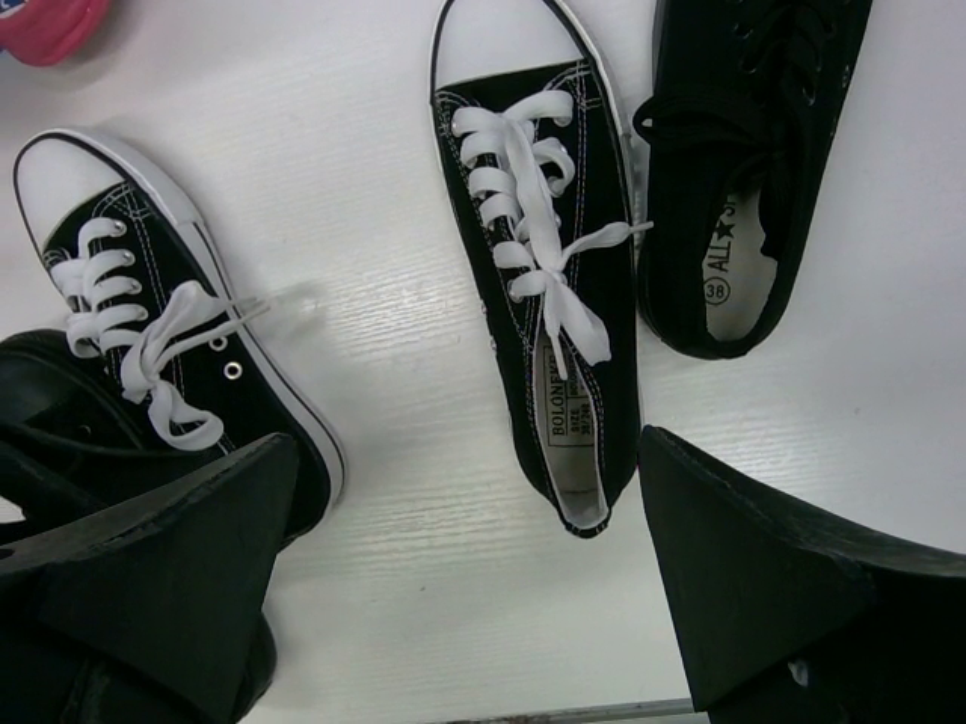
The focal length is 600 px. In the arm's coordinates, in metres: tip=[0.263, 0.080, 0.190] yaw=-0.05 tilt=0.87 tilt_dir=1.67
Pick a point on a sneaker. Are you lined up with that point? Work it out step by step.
Sneaker: pixel (123, 242)
Spot straight below the gripper: (521, 405)
Gap right in the image ≈ -0.207 m
Gap up in the image ≈ 0.084 m
Image right, in the arm's axes = (cos(yaw), sin(yaw)) = (cos(-0.05), sin(-0.05)) = (0.999, -0.050)
Image up, in the arm's axes = (-sin(yaw), cos(yaw)) = (0.050, 0.999)
Move = gap right * image right + gap up * image up = -0.207 * (0.999, -0.050) + 0.084 * (0.050, 0.999) = (-0.203, 0.094) m
Goal = tip + move = (0.263, 0.080) + (-0.203, 0.094) = (0.060, 0.174) m
Length of the move = sqrt((-0.203)^2 + 0.094^2) = 0.224 m
Lined up (within 0.02 m)? 0.224 >= 0.02, so no
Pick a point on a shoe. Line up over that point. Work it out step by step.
Shoe: pixel (740, 119)
Spot straight below the gripper: (521, 405)
Gap right in the image ≈ 0.087 m
Gap up in the image ≈ 0.108 m
Image right, in the arm's axes = (cos(yaw), sin(yaw)) = (cos(-0.05), sin(-0.05)) = (0.999, -0.050)
Image up, in the arm's axes = (-sin(yaw), cos(yaw)) = (0.050, 0.999)
Move = gap right * image right + gap up * image up = 0.087 * (0.999, -0.050) + 0.108 * (0.050, 0.999) = (0.092, 0.104) m
Goal = tip + move = (0.263, 0.080) + (0.092, 0.104) = (0.355, 0.184) m
Length of the move = sqrt(0.092^2 + 0.104^2) = 0.139 m
Lined up already (within 0.02 m)? 0.139 >= 0.02, so no
